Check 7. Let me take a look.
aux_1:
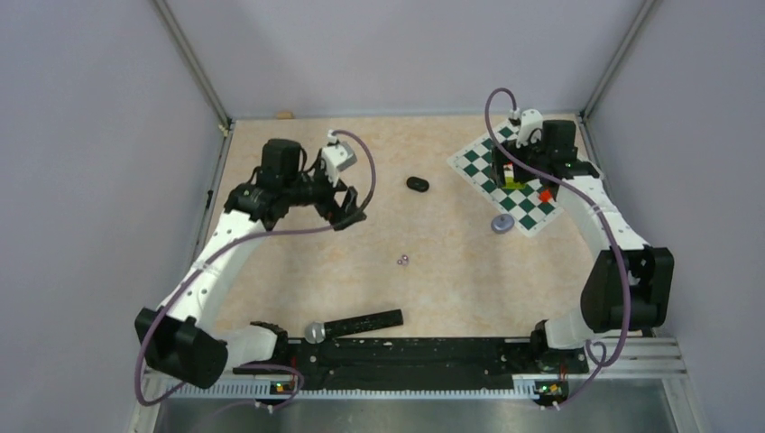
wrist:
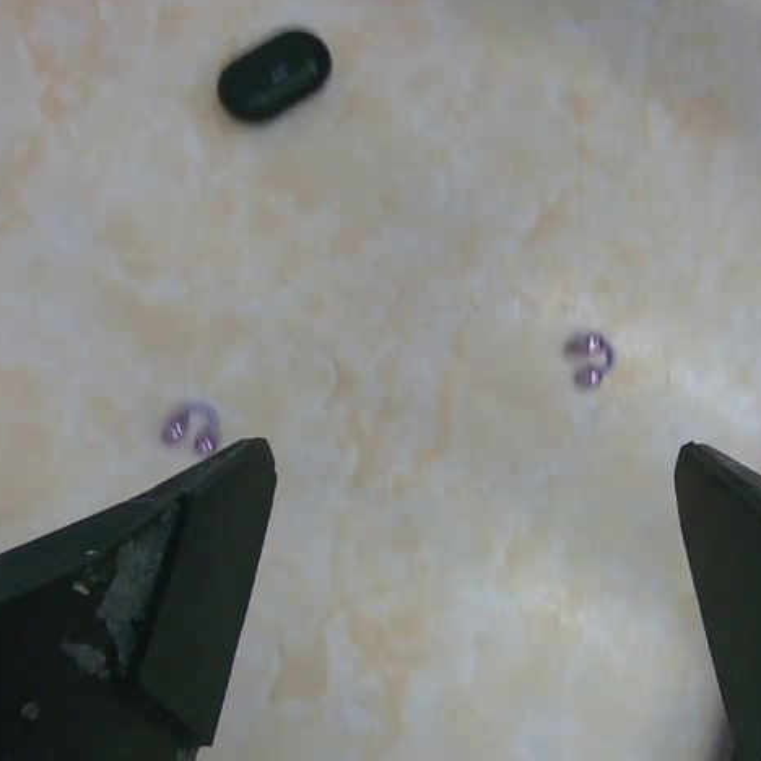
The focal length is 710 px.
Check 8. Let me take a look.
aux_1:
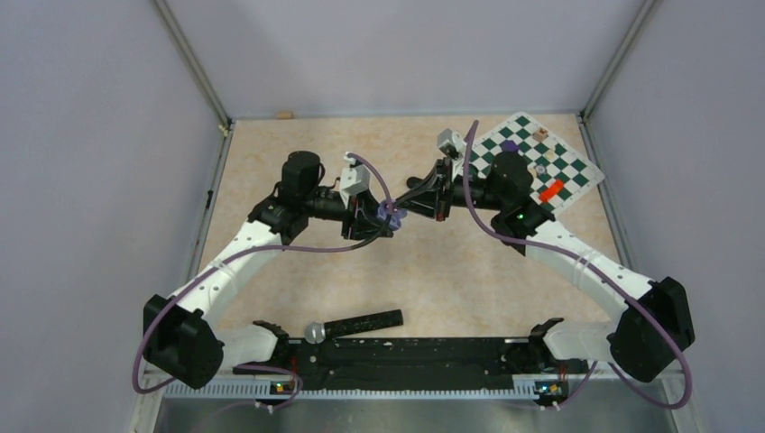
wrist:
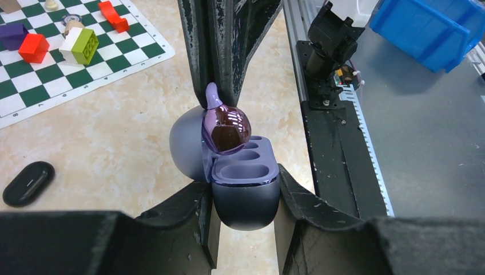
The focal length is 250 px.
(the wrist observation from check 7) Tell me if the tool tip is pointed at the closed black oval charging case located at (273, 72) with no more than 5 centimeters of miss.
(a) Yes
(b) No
(b) No
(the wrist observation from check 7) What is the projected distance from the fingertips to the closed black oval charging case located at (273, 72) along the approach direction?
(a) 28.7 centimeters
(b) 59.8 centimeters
(a) 28.7 centimeters
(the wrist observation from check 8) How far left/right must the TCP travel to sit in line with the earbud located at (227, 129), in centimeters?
Left: 0.7 centimeters.
